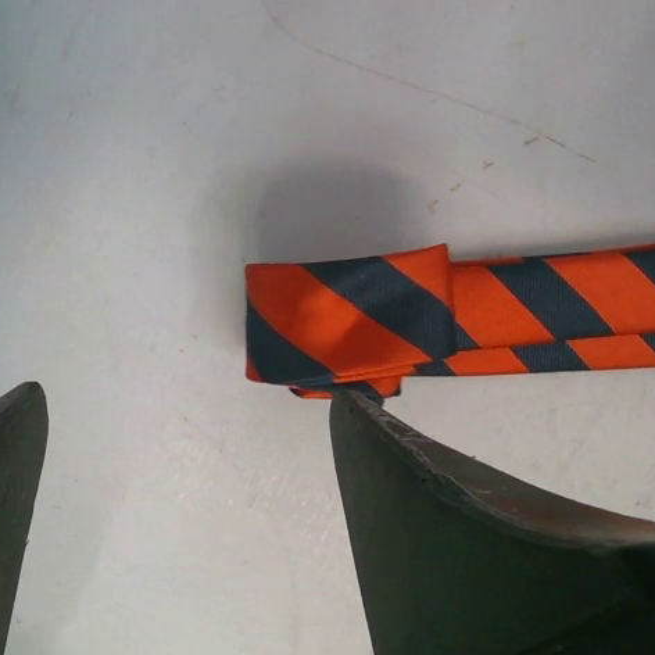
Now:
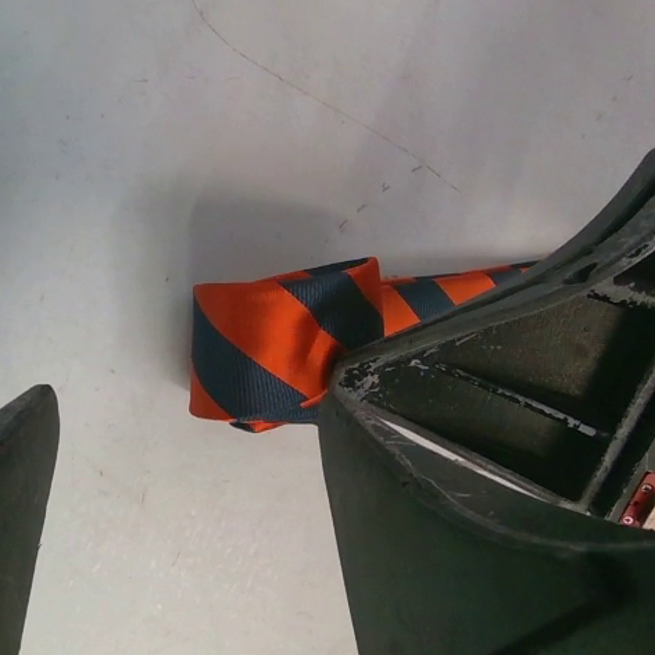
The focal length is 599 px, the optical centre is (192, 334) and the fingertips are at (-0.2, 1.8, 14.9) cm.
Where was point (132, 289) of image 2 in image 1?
[208, 267]
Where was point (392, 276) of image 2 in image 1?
[489, 256]
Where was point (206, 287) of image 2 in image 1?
[253, 268]
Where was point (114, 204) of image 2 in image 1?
[194, 197]
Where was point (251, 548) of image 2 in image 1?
[327, 506]
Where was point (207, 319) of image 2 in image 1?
[250, 298]
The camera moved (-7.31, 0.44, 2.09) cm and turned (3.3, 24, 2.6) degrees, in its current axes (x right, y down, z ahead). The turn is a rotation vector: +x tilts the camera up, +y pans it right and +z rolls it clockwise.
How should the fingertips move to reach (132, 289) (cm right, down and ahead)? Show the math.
In image 1: (208, 267)
Lens distortion: small
Without the rotation = (208, 267) rotated by (-3.3, -24, -2.6) degrees = (-58, 304)
Parallax in x = -58 - 132 = -190 px
Pixels from centre = -58 - 192 = -250 px
Depth = (focal length · move right - pixels from centre · move ahead) / parallax = (599 · (-7.31) - (-250) · 2.09) / (-190) = (-4378.69 - (-522.5)) / (-190) = -3856.19 / (-190) = 20.3 cm
Right of the camera = (x - centre x) · depth / focal length = (132 - 192) · 20.3 / 599 = -2.0 cm
Down from the camera = (y - centre y) · depth / focal length = (289 - 334) · 20.3 / 599 = -1.5 cm
Offset = (right, down, depth) - fingertips = (-2.0, -1.5, 20.3) - (-0.2, 1.8, 14.9) = (-1.8, -3.3, 5.4) cm
Is that point where the fingertips would close? no
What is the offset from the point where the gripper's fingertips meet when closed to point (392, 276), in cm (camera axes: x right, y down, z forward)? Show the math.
In image 1: (489, 256)
Lens distortion: small
Without the rotation = (489, 256) rotated by (-3.3, -24, -2.6) degrees = (213, 291)
Parallax in x = 213 - 392 = -179 px
Pixels from centre = 213 - 192 = 21 px
Depth = (focal length · move right - pixels from centre · move ahead) / parallax = (599 · (-7.31) - 21 · 2.09) / (-179) = (-4378.69 - 43.89) / (-179) = -4422.58 / (-179) = 24.7 cm
Right of the camera = (x - centre x) · depth / focal length = (392 - 192) · 24.7 / 599 = 8.2 cm
Down from the camera = (y - centre y) · depth / focal length = (276 - 334) · 24.7 / 599 = -2.4 cm
Offset = (right, down, depth) - fingertips = (8.2, -2.4, 24.7) - (-0.2, 1.8, 14.9) = (8.4, -4.2, 9.8) cm
Is that point where the fingertips would close? no
